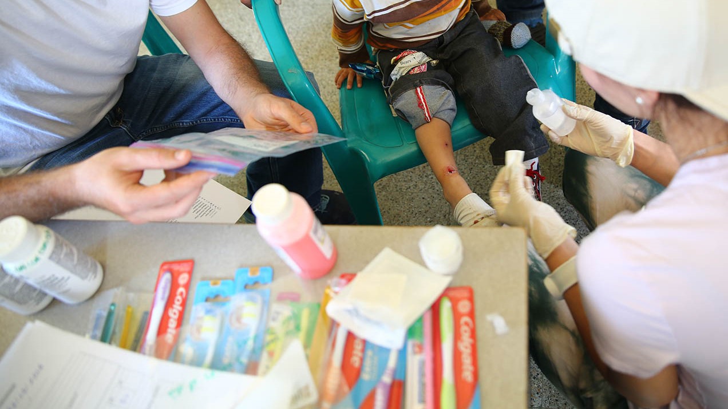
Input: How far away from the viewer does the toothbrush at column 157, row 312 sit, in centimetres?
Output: 70.1 centimetres.
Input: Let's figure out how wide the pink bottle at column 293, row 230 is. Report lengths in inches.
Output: 2.4 inches wide.
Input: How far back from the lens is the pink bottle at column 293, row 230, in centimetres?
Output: 62.0 centimetres from the camera.
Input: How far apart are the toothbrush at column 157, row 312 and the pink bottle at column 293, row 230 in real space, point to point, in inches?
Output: About 9.2 inches.
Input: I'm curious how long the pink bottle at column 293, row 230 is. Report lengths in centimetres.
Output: Estimated 12.6 centimetres.
